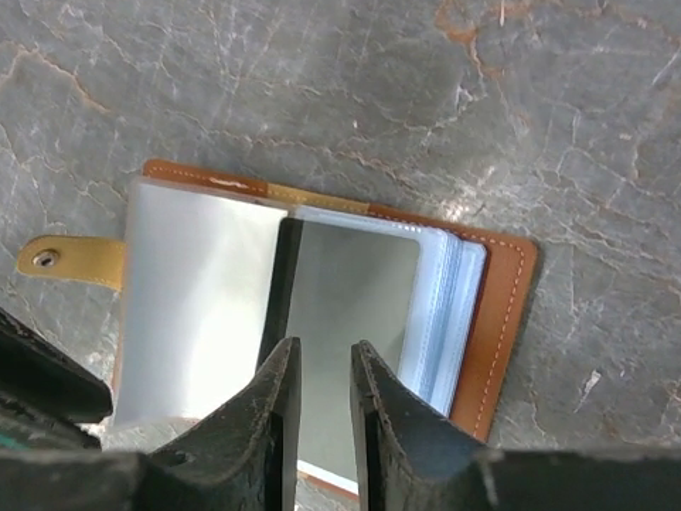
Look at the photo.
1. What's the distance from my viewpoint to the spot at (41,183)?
That's 28.6 cm.
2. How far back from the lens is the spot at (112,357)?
Estimated at 26.1 cm.
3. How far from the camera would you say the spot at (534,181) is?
Approximately 17.2 cm.
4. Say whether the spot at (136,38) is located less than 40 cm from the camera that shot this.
yes
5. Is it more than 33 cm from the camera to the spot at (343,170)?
no
